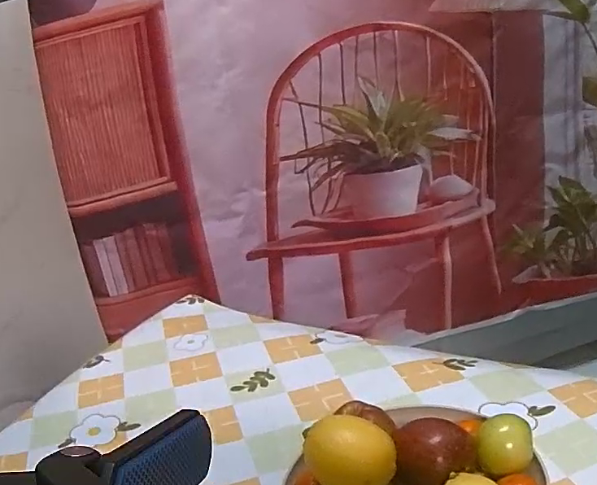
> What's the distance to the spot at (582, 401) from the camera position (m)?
0.496 meters
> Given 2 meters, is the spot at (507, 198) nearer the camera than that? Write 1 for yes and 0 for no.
1
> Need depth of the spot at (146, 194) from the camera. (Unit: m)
0.949 meters
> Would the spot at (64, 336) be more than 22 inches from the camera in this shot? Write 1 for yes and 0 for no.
1
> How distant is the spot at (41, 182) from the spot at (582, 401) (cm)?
111.0 centimeters
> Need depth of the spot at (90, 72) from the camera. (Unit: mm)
866 millimeters
